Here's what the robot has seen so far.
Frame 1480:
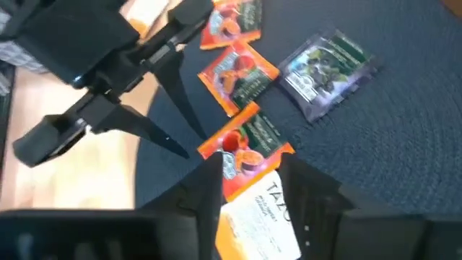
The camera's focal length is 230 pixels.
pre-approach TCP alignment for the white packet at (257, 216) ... right by 12mm, down by 80mm
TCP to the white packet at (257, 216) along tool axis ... 62mm
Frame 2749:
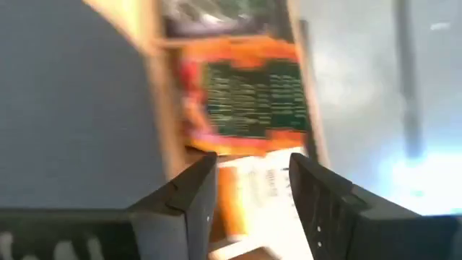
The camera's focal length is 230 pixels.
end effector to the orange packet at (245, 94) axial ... 38mm
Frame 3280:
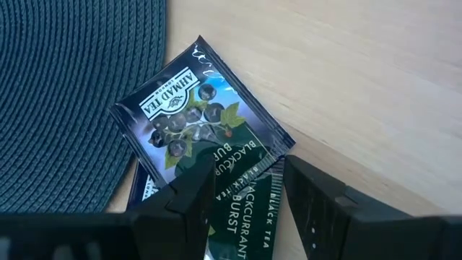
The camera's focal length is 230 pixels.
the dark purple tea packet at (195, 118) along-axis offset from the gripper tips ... 16mm
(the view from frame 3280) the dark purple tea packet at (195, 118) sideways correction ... left by 29mm
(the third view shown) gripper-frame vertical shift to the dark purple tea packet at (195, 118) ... up by 20mm
